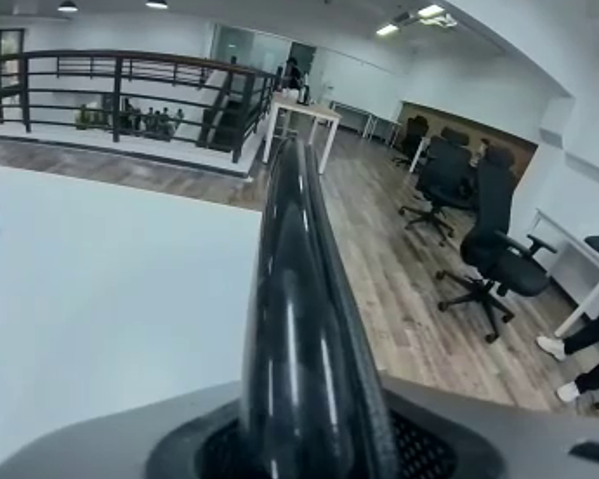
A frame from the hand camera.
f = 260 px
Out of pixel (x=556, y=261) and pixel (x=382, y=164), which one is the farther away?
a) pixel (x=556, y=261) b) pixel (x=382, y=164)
b) pixel (x=382, y=164)
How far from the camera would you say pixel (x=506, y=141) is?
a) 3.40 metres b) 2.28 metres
a) 3.40 metres
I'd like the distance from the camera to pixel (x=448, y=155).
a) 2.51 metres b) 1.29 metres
a) 2.51 metres
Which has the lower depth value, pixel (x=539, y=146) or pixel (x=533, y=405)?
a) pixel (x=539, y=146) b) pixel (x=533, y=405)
b) pixel (x=533, y=405)
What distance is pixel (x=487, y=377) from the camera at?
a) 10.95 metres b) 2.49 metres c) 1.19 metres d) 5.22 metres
c) 1.19 metres
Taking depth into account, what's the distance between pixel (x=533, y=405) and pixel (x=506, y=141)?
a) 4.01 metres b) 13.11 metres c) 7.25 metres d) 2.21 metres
a) 4.01 metres
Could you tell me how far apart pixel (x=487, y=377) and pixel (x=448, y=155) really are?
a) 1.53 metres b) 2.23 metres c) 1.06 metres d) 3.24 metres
b) 2.23 metres
